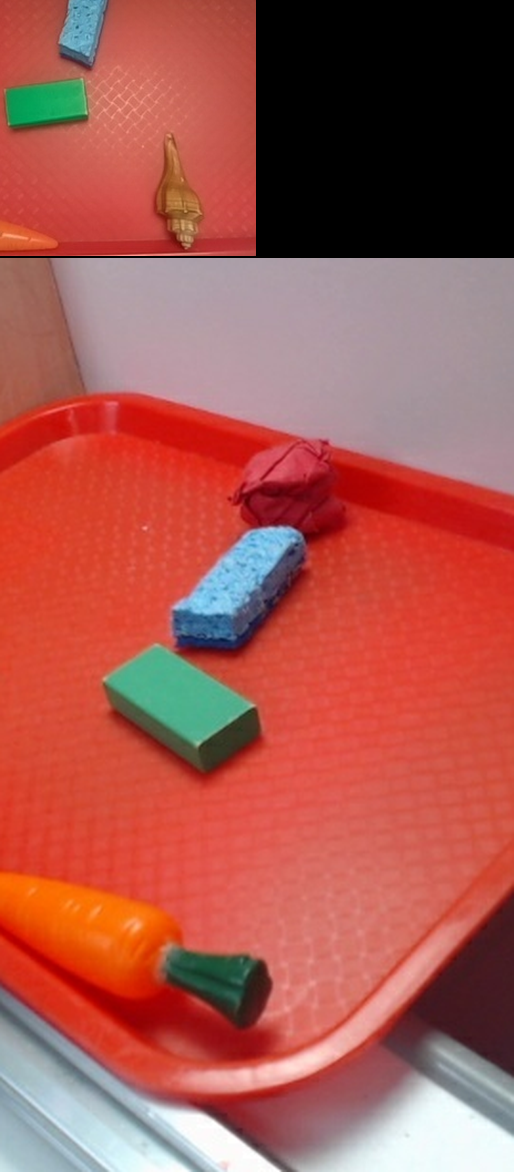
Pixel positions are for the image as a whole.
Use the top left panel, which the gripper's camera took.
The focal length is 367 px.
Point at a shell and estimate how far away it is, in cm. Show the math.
Position in the image: (176, 196)
Opposite edges: (155, 200), (191, 186)
Apparent span = √((191 - 155)² + (200 - 186)²) = 39 px
Actual span ≈ 2.8 cm
Depth = focal length × actual span / apparent span = 367 × 2.8 / 39 = 26.3 cm
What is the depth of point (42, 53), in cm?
28.9
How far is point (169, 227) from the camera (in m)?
0.268
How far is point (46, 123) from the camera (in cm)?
28.1
